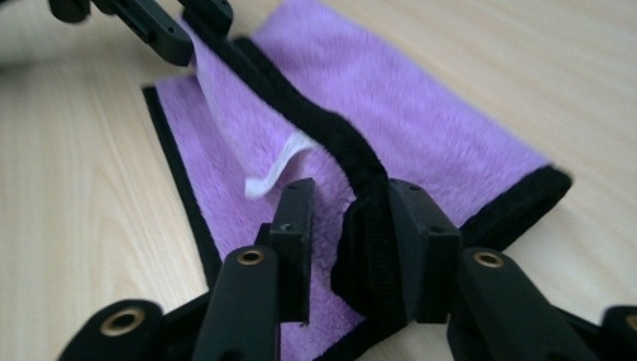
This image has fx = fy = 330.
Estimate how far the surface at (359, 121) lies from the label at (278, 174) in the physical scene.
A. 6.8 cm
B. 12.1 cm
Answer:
A
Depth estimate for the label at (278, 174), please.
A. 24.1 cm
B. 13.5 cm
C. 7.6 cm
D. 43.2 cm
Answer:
B
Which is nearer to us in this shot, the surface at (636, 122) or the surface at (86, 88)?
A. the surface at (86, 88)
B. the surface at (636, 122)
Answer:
B
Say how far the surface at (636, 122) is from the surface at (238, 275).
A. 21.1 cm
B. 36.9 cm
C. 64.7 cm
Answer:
A
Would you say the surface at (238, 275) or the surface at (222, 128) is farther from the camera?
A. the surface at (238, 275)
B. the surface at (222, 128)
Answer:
B
